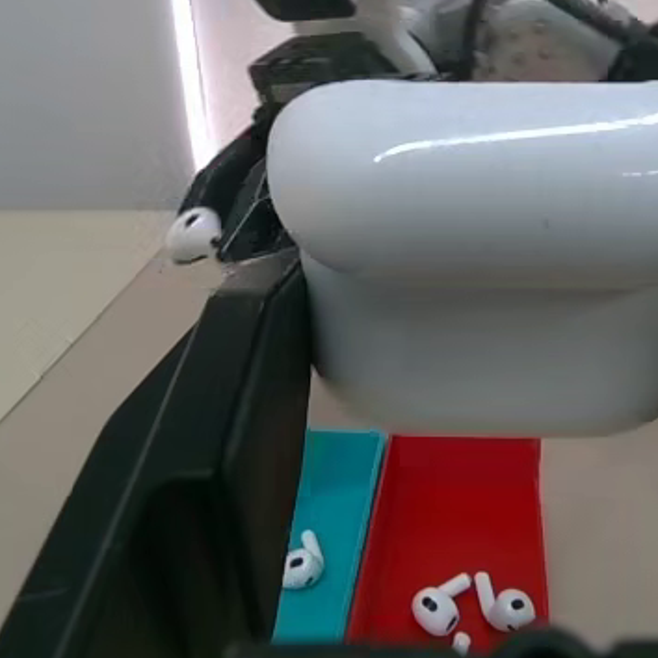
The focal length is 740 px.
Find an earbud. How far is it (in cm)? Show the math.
Location: (510, 610)
Edges: (478, 594), (533, 622)
Size in pixels = √((533 − 478)² + (622 − 594)²) = 62 px
Actual size ≈ 2.3 cm
Distance = focal length × actual size / size in pixels = 740 × 2.3 / 62 = 27.5 cm
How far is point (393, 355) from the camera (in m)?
0.09
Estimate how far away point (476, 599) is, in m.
0.29
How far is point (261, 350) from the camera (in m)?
0.07
